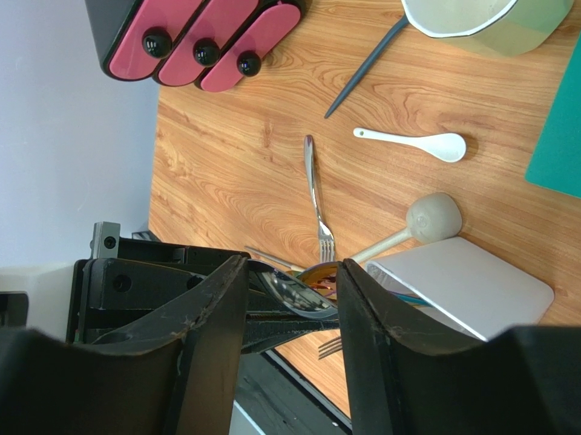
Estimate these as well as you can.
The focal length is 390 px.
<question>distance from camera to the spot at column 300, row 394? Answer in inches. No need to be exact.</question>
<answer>~21 in.</answer>
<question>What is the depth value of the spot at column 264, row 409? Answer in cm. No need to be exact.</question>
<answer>~59 cm.</answer>
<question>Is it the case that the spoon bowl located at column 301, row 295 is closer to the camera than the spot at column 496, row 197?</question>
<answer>Yep.</answer>
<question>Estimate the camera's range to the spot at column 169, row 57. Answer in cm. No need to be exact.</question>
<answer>~45 cm.</answer>
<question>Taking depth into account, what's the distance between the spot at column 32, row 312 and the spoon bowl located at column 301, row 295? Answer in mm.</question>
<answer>~118 mm.</answer>
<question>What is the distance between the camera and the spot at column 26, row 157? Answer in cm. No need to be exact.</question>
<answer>~69 cm.</answer>
